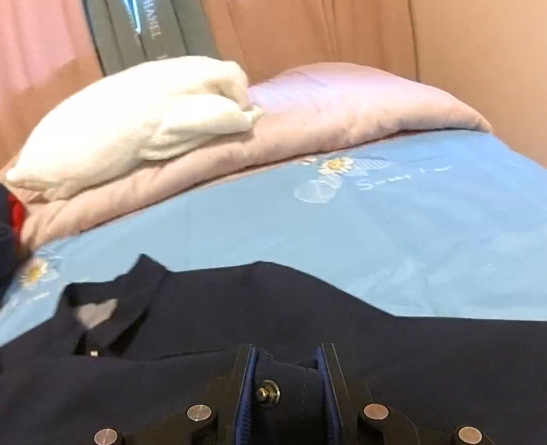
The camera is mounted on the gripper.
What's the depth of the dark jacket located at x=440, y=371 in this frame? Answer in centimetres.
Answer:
17.1 cm
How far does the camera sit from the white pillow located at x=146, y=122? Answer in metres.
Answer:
0.502 m
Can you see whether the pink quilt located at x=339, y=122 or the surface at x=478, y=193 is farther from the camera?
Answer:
the pink quilt located at x=339, y=122
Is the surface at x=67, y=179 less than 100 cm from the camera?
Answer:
yes
